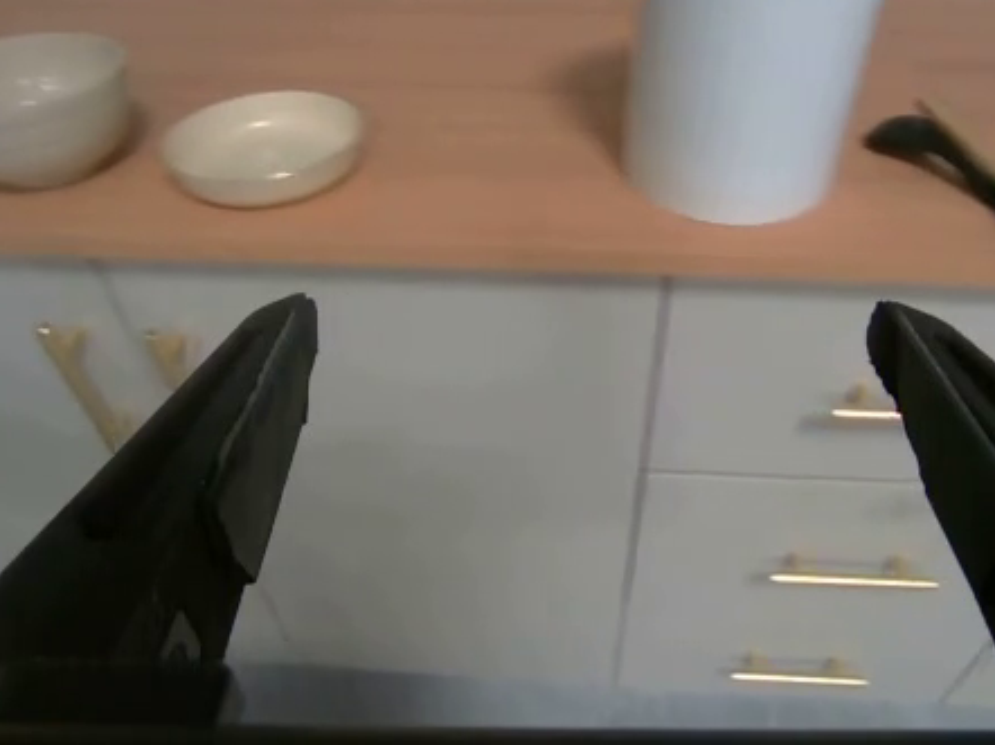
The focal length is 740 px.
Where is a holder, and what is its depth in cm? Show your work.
Position in the image: (759, 70)
Endpoints: (631, 62), (857, 85)
Span in the image = sqrt((857 - 631)^2 + (85 - 62)^2) = 227 px
Real span ≈ 13.1 cm
Depth = focal length * real span / span in the image = 740 * 13.1 / 227 = 42.7 cm
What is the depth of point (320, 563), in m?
0.81
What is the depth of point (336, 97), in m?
0.54
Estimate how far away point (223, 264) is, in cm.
48.2
